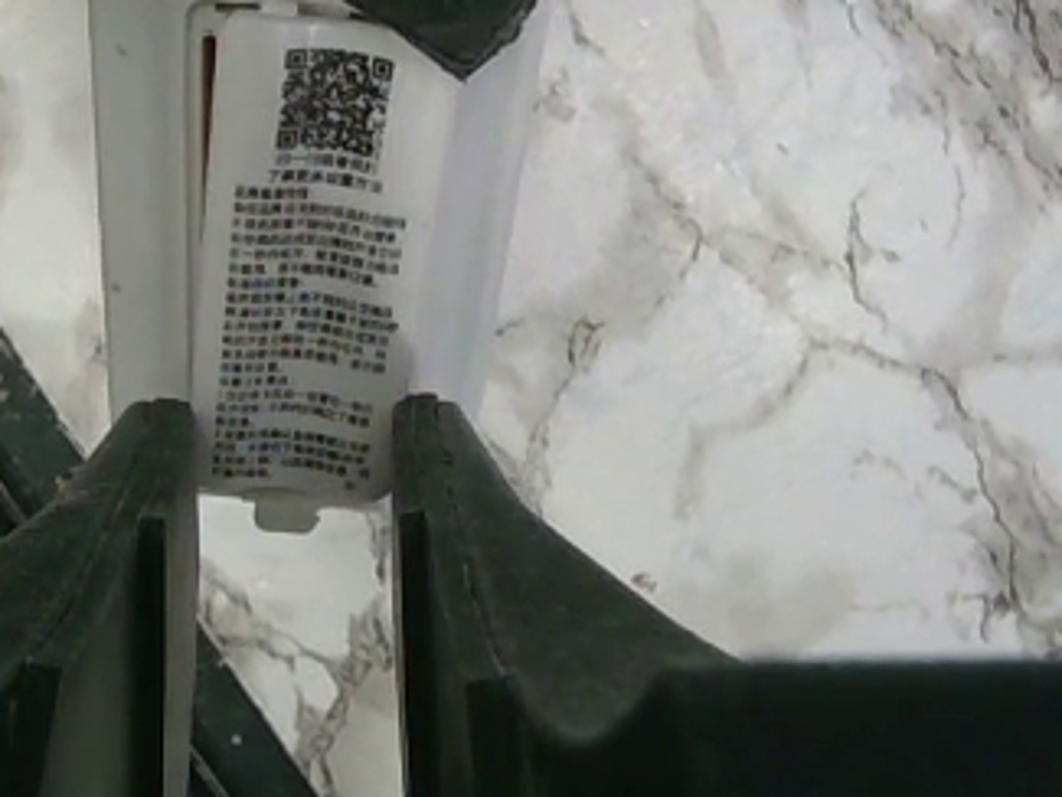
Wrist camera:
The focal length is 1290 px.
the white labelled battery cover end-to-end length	53 mm.
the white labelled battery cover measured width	24 mm.
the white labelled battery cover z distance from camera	134 mm.
